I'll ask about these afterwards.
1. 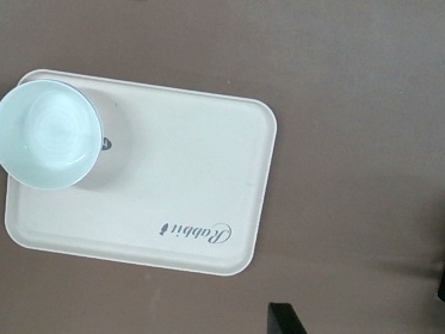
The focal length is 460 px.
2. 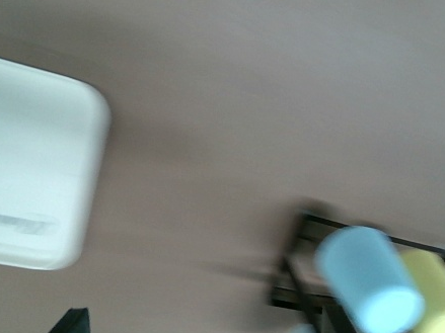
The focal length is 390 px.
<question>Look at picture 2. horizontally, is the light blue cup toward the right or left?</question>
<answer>right</answer>
